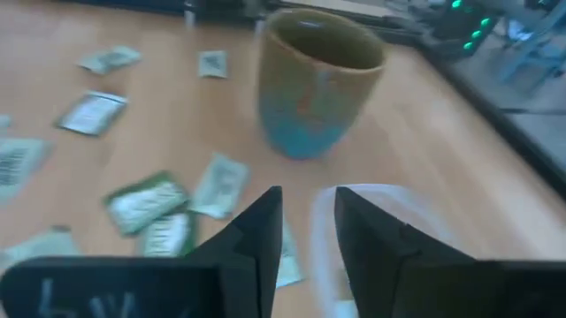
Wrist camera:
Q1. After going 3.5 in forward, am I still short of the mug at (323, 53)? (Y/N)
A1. Y

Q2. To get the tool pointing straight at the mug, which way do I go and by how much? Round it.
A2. 1 in right and 2 in up

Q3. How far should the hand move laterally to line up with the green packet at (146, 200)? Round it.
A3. 5 in left

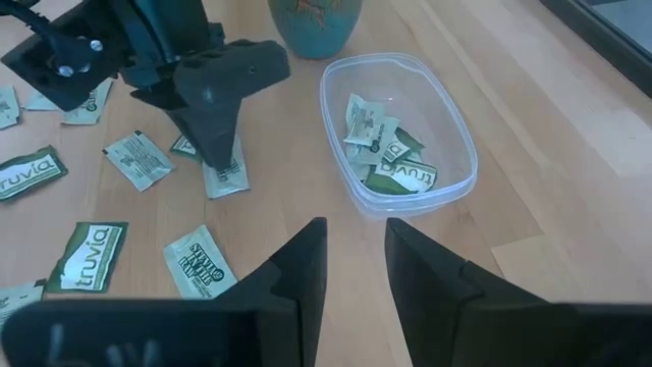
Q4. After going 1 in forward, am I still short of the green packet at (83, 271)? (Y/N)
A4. Y

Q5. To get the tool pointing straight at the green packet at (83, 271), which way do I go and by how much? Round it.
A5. 7 in left and 3 in down

